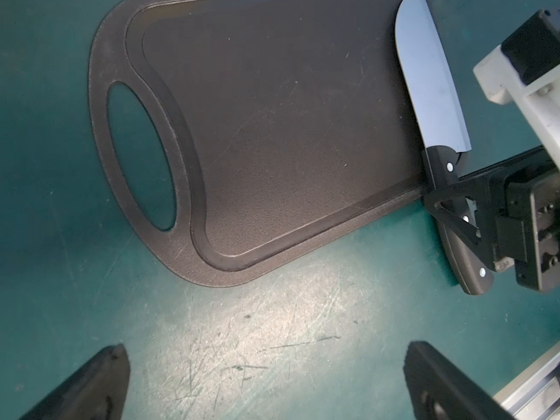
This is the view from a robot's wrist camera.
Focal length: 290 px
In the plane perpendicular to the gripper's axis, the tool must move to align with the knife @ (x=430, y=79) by 0.15 m right and 0.04 m up.
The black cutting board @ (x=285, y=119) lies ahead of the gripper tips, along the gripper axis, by 0.16 m.
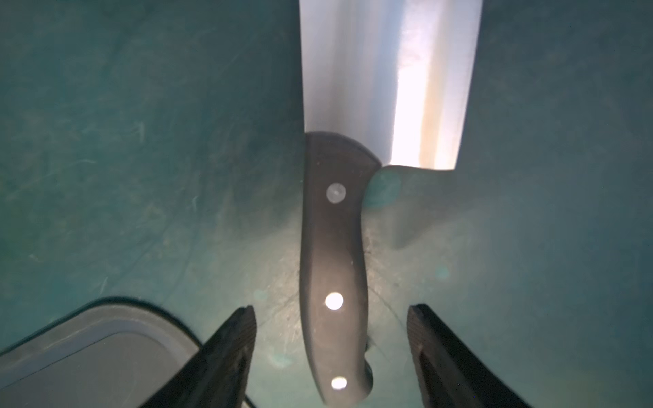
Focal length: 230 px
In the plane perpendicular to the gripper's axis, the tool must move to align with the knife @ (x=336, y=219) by 0.00 m left and 0.04 m up.
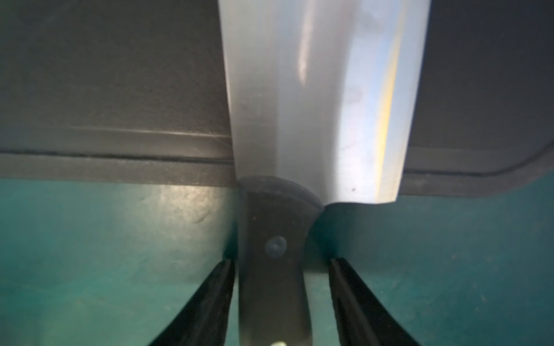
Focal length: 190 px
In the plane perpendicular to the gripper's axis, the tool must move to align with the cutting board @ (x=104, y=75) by 0.06 m left and 0.08 m up.
